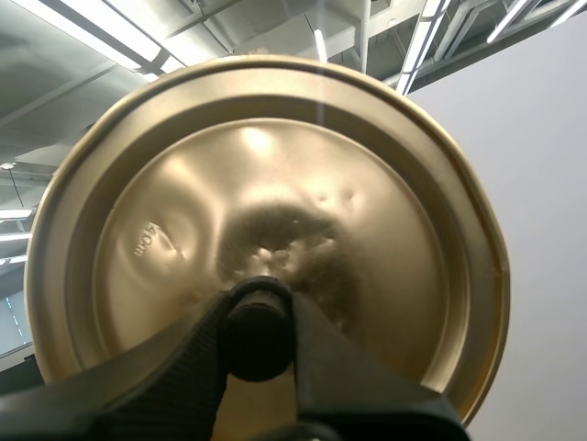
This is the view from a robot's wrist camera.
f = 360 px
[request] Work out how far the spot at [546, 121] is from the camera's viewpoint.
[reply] 0.43 m.
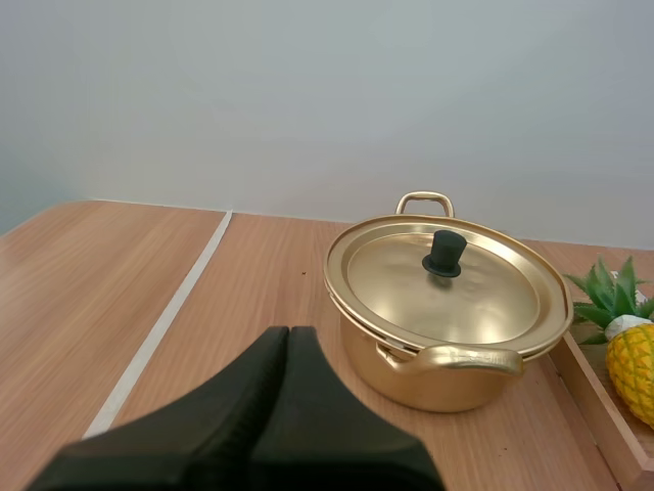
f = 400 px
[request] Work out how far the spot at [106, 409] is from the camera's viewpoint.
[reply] 0.25 m.
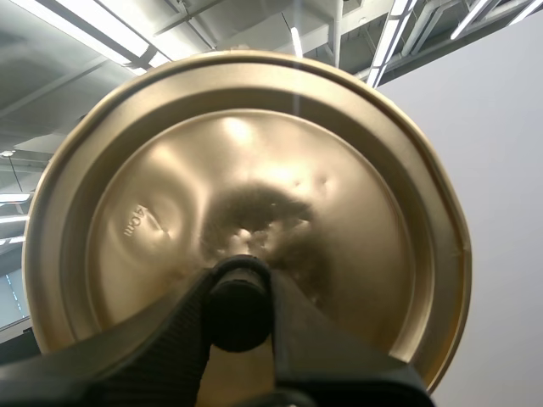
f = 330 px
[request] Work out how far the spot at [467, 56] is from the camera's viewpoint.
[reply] 0.43 m.
